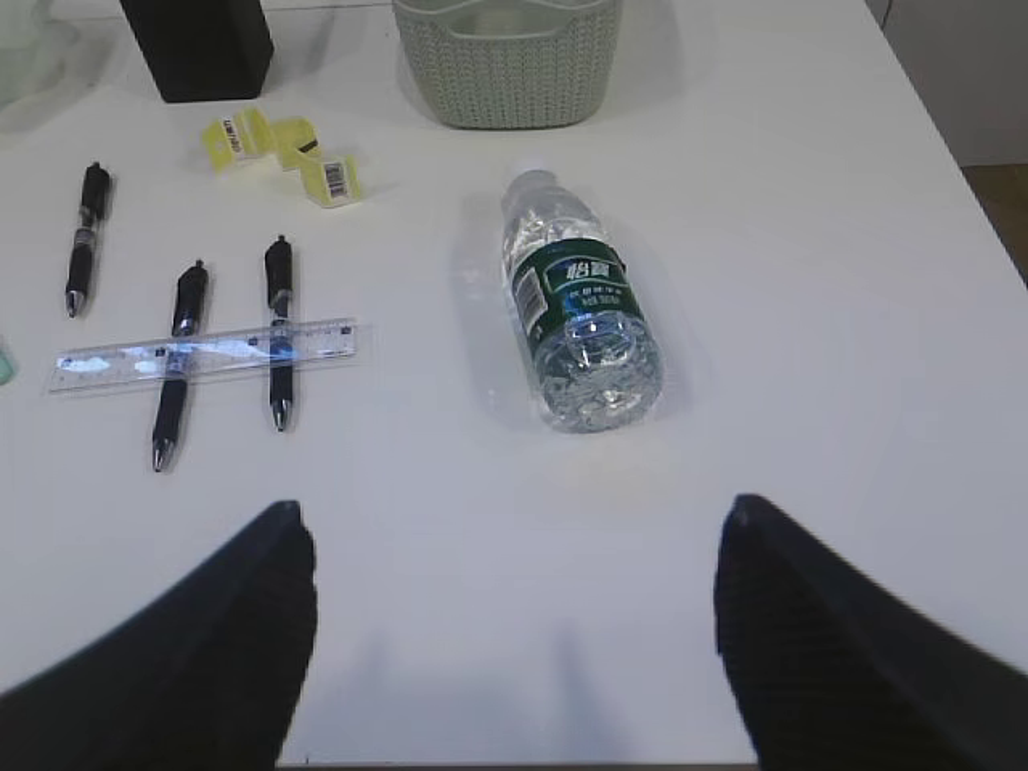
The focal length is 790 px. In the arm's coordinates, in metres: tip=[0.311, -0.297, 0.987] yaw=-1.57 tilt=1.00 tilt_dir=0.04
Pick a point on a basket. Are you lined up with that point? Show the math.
Basket: at (506, 55)
Where the gripper would land if lowered vertically: (530, 732)
Offset right in the picture ≈ -0.005 m
Offset up in the picture ≈ 0.385 m
Picture right, in the arm's axes = (cos(yaw), sin(yaw)) = (cos(-1.57), sin(-1.57)) = (0.001, -1.000)
Picture up, in the arm's axes = (-sin(yaw), cos(yaw)) = (1.000, 0.001)
Move = offset right × picture right + offset up × picture up = -0.005 × (0.001, -1.000) + 0.385 × (1.000, 0.001) = (0.385, 0.005) m
Goal = tip + move = (0.311, -0.297) + (0.385, 0.005) = (0.696, -0.292) m
Length of the move = √(0.385² + 0.005²) = 0.385 m
Lined up (within 0.02 m)? 0.385 ≥ 0.02, so no
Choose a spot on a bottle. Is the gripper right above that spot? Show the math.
Bottle: at (580, 307)
Where the gripper would land if lowered vertically: (530, 732)
Offset right in the picture ≈ 0.029 m
Offset up in the picture ≈ 0.175 m
Picture right, in the arm's axes = (cos(yaw), sin(yaw)) = (cos(-1.57), sin(-1.57)) = (0.001, -1.000)
Picture up, in the arm's axes = (-sin(yaw), cos(yaw)) = (1.000, 0.001)
Move = offset right × picture right + offset up × picture up = 0.029 × (0.001, -1.000) + 0.175 × (1.000, 0.001) = (0.175, -0.029) m
Goal = tip + move = (0.311, -0.297) + (0.175, -0.029) = (0.486, -0.326) m
Length of the move = √(0.175² + (-0.029)²) = 0.177 m
Lined up (within 0.02 m)? 0.177 ≥ 0.02, so no
